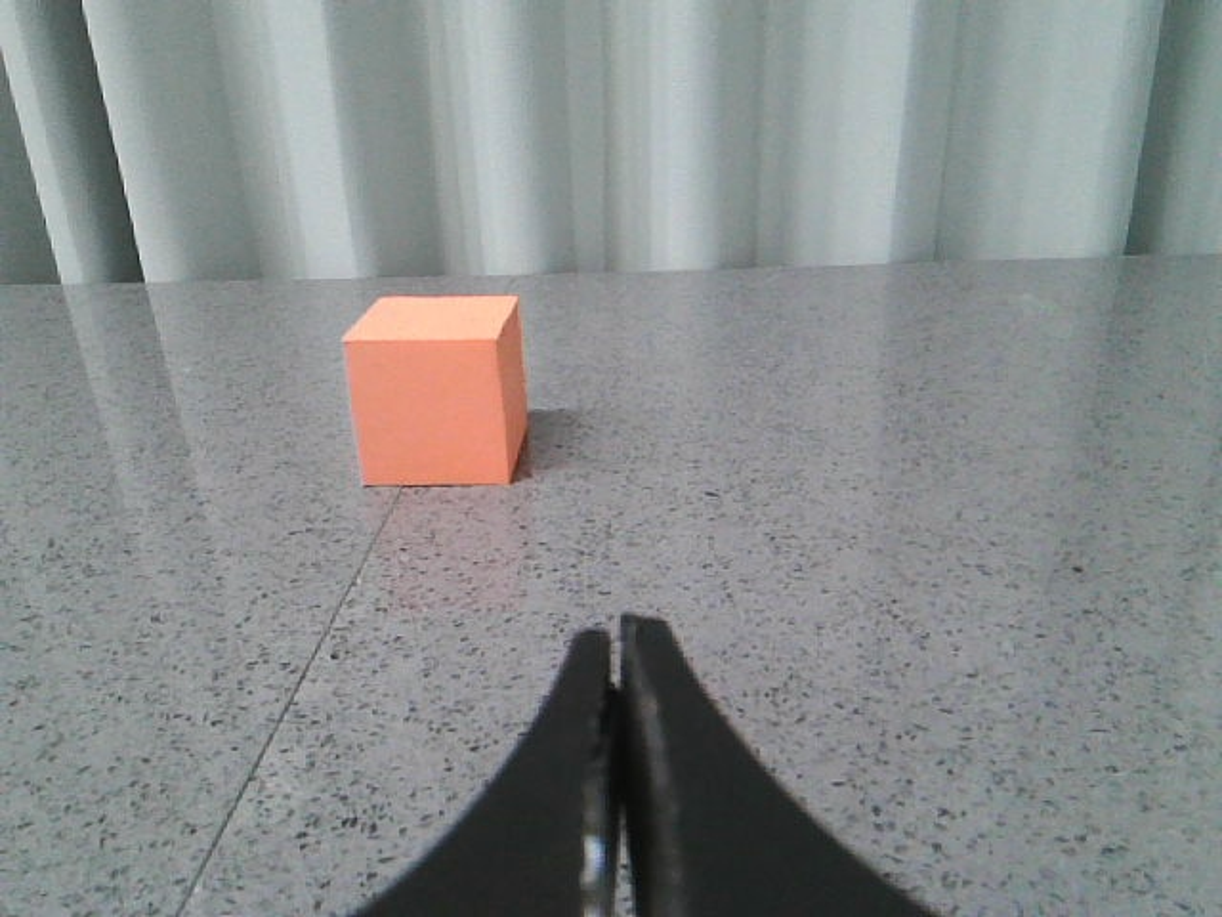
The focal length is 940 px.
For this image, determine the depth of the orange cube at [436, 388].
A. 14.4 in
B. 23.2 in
A

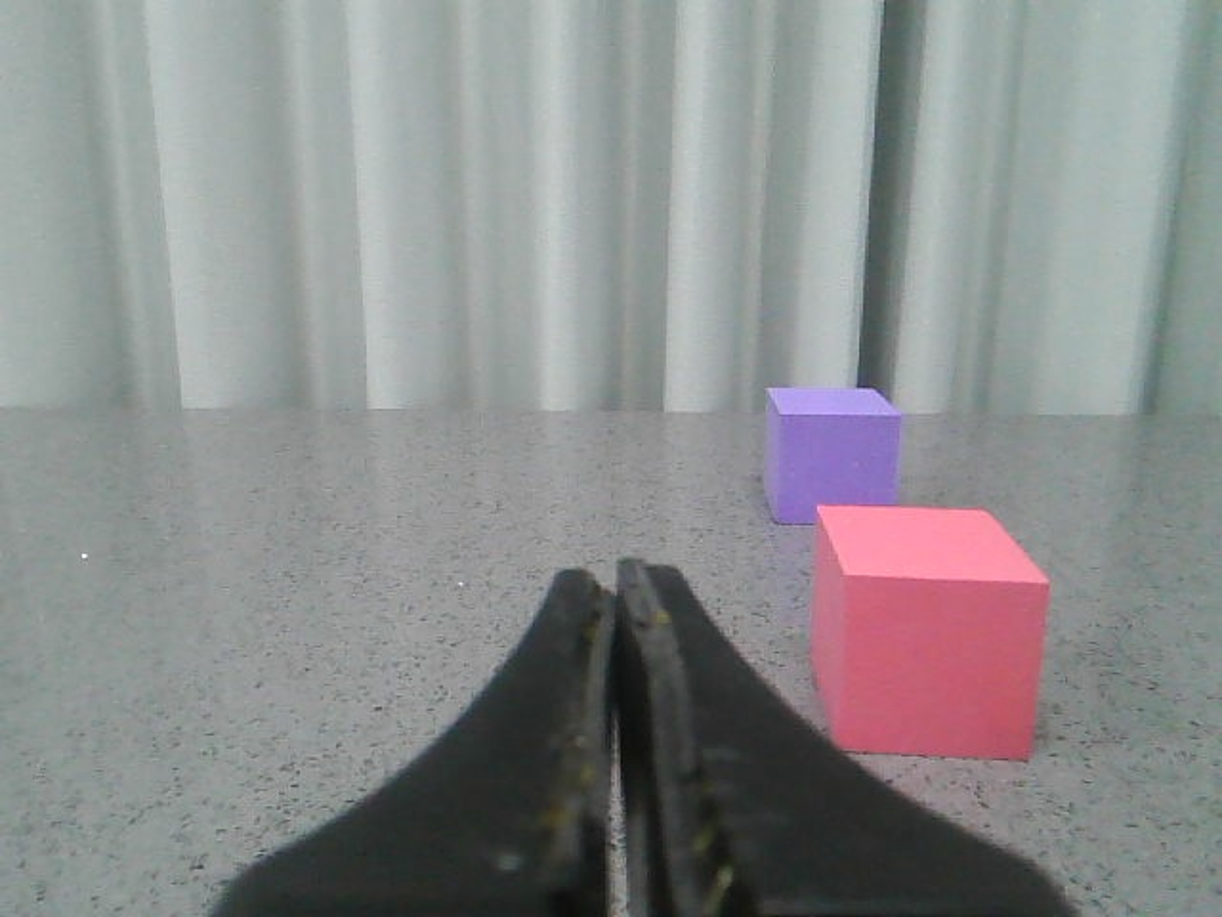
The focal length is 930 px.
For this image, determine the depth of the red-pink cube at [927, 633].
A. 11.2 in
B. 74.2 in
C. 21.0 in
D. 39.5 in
A

